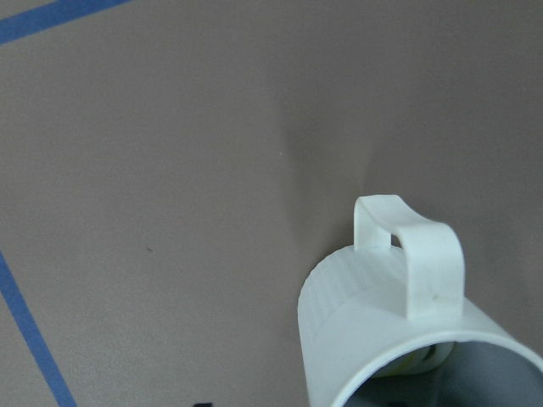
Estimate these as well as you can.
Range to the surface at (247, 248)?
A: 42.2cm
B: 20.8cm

B

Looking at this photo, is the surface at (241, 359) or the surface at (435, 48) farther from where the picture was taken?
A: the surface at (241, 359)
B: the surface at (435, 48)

A

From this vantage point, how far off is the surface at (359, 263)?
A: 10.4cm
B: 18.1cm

B

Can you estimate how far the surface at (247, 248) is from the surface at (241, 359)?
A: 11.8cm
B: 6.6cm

B

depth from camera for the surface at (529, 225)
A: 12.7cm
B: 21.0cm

B

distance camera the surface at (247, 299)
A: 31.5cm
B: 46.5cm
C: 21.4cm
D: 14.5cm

C

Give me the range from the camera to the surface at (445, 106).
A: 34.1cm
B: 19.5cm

B

